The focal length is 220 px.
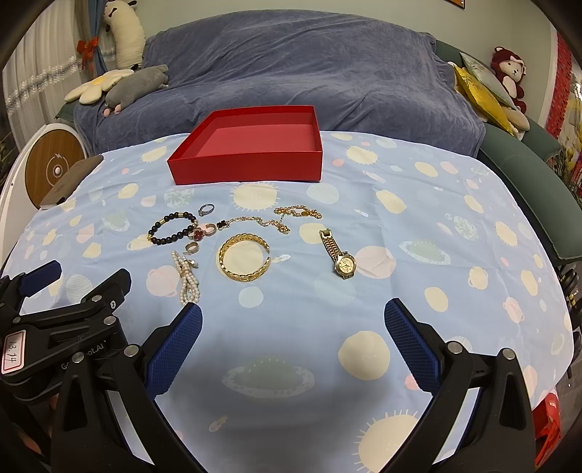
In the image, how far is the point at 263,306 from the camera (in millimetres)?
202

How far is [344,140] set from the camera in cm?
43.5

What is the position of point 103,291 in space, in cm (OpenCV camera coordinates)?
(-11.4, 3.4, 9.7)

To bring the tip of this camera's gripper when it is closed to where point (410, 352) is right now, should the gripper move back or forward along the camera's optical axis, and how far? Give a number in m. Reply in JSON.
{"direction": "back", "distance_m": 0.053}

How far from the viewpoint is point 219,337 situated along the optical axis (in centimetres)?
17.9

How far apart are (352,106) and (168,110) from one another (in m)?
0.799

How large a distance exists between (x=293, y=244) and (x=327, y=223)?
0.179ft

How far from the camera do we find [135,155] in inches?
16.45

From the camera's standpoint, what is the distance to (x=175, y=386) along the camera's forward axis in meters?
0.142

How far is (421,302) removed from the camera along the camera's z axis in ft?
0.651

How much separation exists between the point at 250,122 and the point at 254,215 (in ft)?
1.028

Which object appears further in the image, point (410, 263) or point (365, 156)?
point (365, 156)

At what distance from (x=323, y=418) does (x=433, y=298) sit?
6.49 inches

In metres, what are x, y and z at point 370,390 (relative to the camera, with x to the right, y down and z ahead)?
(0.066, 0.129, 0.146)

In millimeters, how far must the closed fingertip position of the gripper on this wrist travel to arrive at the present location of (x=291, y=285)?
90

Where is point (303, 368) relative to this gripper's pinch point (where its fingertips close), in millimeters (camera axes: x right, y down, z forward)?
(9, 74, 34)

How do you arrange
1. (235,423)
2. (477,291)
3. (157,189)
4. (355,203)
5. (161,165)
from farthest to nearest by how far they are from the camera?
1. (161,165)
2. (157,189)
3. (355,203)
4. (477,291)
5. (235,423)

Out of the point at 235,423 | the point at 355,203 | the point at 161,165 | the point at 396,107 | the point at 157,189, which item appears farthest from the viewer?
the point at 396,107

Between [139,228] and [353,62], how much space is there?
4.266 ft

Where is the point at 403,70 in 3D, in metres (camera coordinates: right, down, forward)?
(0.649, -0.961, 0.905)

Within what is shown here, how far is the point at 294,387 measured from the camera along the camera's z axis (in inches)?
5.98

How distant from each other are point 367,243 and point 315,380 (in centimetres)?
16.3

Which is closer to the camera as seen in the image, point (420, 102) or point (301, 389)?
point (301, 389)

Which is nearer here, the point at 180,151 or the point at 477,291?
the point at 477,291

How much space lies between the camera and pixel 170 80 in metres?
1.041

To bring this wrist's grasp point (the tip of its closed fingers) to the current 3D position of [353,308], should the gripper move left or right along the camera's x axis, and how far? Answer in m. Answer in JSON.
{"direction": "right", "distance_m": 0.058}

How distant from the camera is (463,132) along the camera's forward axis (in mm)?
753
